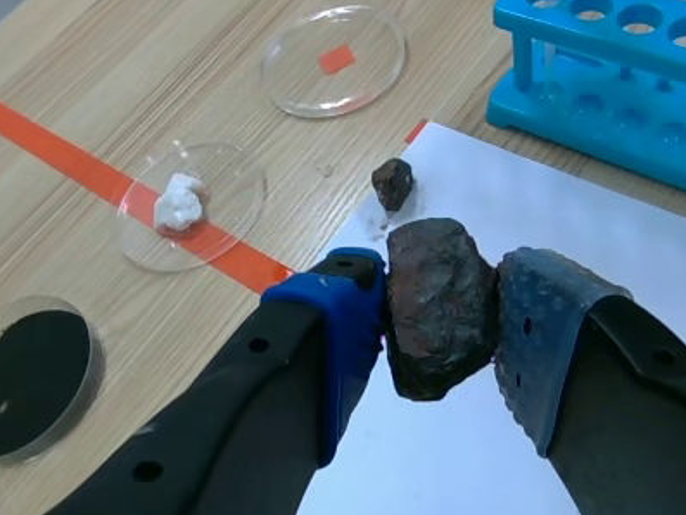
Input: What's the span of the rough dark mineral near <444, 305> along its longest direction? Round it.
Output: ~0.04 m.
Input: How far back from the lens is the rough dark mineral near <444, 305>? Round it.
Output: ~0.13 m.
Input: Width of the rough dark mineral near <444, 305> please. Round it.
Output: ~0.02 m.
